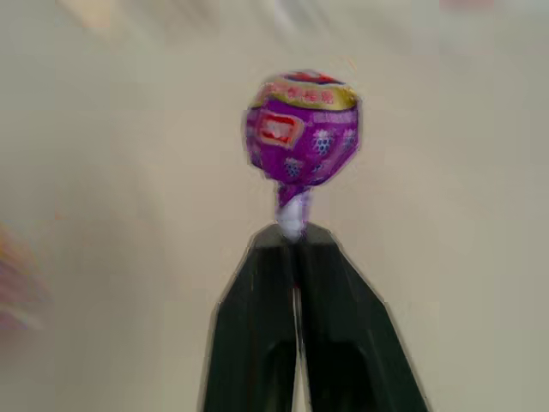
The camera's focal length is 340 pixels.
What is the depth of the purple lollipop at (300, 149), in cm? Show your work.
Actual size ≈ 2.6 cm
Edge pixels: (246, 114), (336, 173)
Size in the image = √((336 - 246)² + (173 - 114)²) = 108 px
Distance = focal length · actual size / size in the image = 340 · 2.6 / 108 = 8.2 cm
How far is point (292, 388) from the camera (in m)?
0.064
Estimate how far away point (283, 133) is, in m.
0.078
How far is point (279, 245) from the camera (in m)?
0.079
